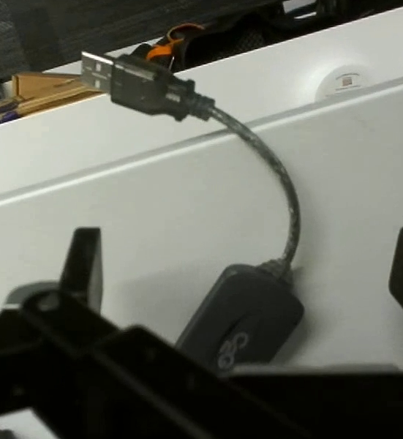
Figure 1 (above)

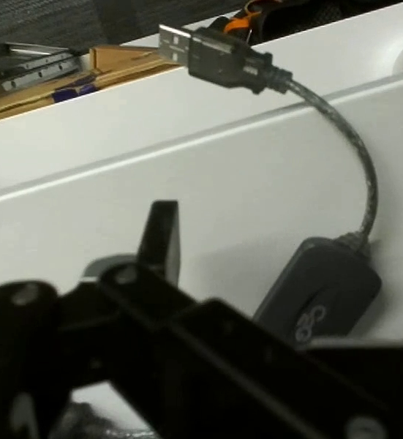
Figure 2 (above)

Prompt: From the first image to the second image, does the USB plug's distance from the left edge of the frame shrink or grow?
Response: Grow.

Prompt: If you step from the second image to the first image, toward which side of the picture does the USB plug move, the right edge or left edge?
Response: Left edge.

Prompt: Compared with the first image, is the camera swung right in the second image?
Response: No.

